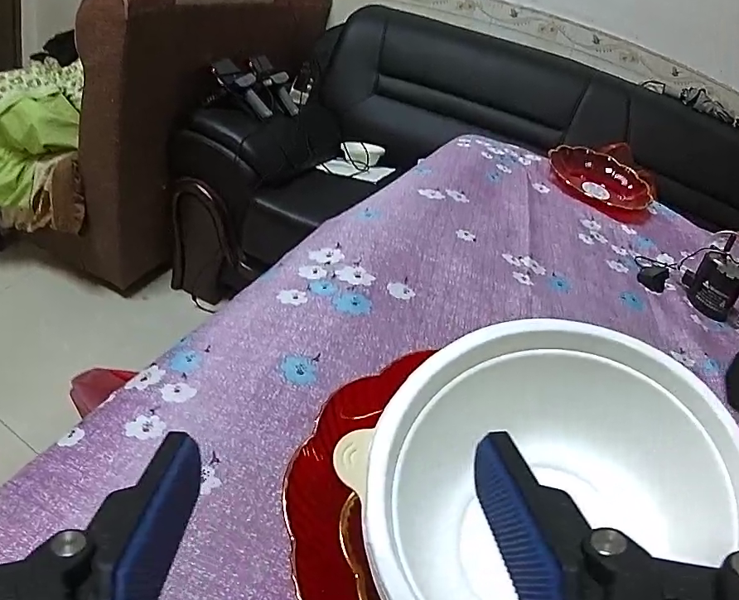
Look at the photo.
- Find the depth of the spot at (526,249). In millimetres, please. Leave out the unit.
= 488
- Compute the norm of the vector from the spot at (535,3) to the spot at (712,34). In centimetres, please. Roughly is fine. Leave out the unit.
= 64
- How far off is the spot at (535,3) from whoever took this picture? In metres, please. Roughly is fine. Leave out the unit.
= 1.47
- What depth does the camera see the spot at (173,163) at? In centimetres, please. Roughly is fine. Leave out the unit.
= 131
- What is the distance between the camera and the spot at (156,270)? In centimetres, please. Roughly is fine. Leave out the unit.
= 156
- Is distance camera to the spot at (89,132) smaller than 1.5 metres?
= Yep
